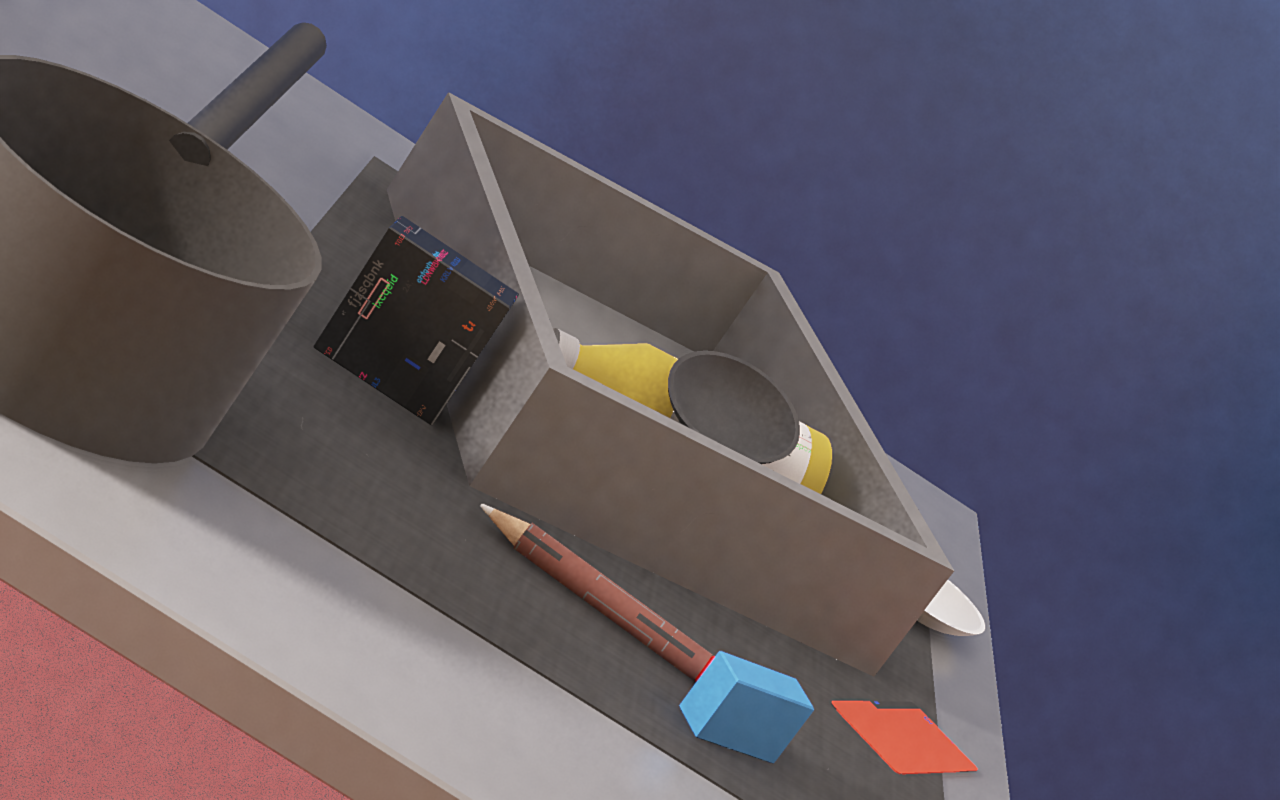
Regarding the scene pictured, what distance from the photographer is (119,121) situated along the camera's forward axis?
112.9 centimetres

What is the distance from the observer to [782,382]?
60.77 inches

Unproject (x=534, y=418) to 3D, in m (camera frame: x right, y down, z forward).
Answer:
(-0.052, 0.009, 1.221)

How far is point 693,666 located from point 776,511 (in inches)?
4.90

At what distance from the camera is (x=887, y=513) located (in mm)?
1372

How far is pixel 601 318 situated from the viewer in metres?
1.586

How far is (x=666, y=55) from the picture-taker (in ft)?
12.107

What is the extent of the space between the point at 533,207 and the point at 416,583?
20.21 inches

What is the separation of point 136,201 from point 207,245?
0.129 feet

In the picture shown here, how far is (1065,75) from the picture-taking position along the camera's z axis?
3.608 m

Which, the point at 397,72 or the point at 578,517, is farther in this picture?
the point at 397,72

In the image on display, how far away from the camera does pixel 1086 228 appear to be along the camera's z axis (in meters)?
3.660

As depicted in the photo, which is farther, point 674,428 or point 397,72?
point 397,72

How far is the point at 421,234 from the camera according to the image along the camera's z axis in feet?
4.138

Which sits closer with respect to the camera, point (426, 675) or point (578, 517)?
point (426, 675)

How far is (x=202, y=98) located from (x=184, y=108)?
3.7 cm

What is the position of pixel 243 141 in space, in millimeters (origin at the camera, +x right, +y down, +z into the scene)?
(-238, -155, 1481)
